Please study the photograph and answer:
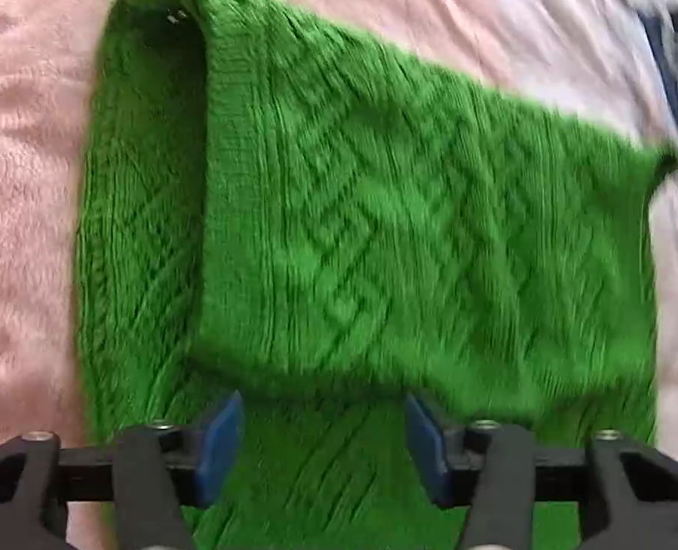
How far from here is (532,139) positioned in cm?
33.4

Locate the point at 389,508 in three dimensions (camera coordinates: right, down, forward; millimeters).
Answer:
(23, 103, 233)

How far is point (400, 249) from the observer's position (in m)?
0.26

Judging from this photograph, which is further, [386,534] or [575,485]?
[386,534]

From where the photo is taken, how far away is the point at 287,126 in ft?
0.79

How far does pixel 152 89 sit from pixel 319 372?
0.468 ft

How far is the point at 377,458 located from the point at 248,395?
6.5 cm

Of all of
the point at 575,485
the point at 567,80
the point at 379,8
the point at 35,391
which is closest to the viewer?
the point at 575,485

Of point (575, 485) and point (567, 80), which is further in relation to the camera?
point (567, 80)

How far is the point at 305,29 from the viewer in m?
0.25

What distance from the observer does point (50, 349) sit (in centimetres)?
18.7

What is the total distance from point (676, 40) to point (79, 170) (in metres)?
0.80

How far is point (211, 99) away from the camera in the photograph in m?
0.22

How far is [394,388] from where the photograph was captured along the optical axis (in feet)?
0.79

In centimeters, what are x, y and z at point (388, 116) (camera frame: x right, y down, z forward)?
(2.4, -7.8, 27.1)

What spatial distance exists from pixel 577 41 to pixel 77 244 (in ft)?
1.71

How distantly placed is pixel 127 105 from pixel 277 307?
10.9 cm

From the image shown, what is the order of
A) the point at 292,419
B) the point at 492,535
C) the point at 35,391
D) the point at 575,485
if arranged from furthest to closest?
the point at 292,419
the point at 35,391
the point at 575,485
the point at 492,535

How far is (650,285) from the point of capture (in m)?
0.38

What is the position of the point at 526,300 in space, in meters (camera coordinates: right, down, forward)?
(0.106, 0.015, 0.305)

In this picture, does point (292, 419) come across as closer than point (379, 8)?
Yes

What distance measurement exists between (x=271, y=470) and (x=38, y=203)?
0.14 metres

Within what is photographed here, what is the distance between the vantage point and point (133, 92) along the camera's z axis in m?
0.23
